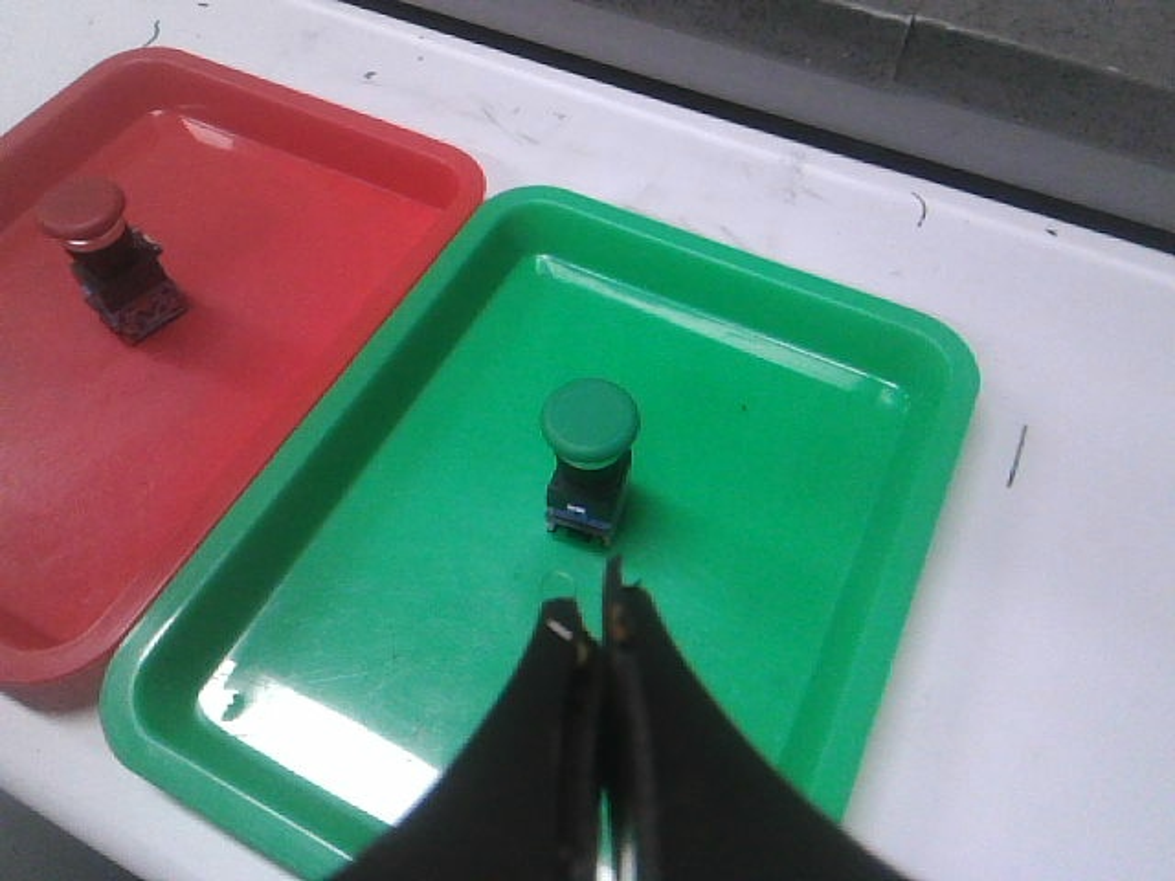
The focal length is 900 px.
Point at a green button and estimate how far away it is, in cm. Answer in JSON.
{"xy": [590, 413], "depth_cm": 34.2}
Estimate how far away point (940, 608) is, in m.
0.380
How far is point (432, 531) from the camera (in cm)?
39.6
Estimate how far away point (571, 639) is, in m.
0.098
